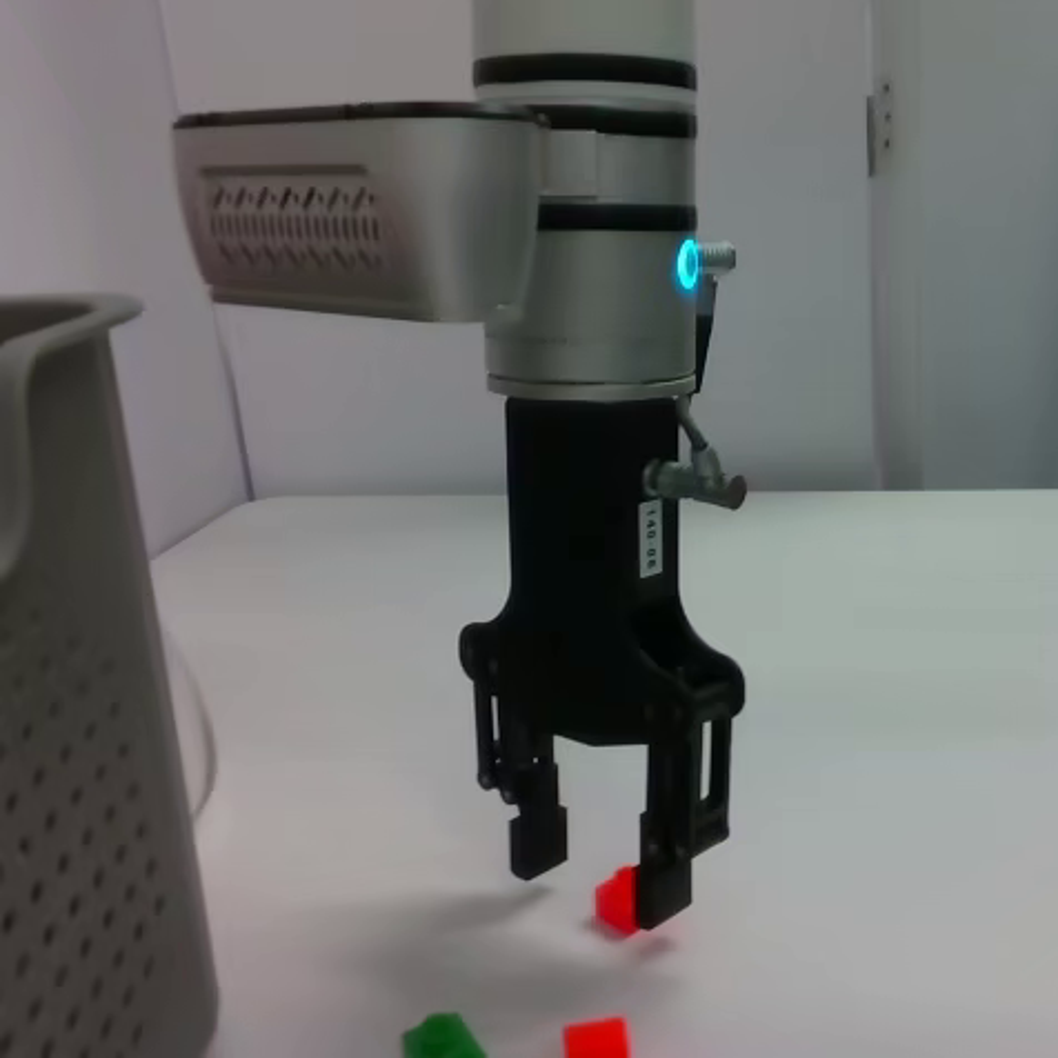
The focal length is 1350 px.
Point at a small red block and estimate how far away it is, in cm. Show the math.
Pixel: (619, 899)
Endpoints: (614, 872), (617, 935)
Apparent size = sqrt((617 - 614)^2 + (935 - 872)^2) = 63 px
True size: about 1.8 cm
Depth = focal length * true size / apparent size = 1350 * 1.8 / 63 = 38.6 cm
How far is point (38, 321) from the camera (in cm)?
32.4
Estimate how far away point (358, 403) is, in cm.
82.8
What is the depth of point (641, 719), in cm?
33.5
